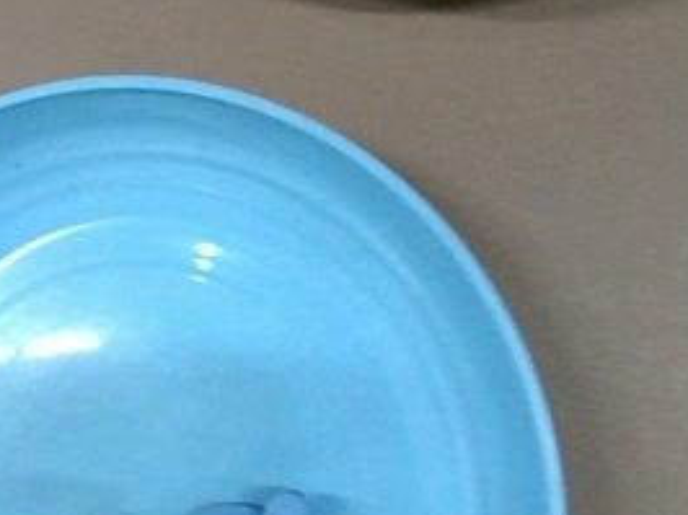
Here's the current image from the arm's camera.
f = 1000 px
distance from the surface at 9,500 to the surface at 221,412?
58mm.
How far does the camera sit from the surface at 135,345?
242mm.
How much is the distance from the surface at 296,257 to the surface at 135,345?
45mm.
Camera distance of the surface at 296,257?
238mm.
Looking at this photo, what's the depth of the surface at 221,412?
238mm.
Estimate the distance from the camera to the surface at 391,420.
234mm.
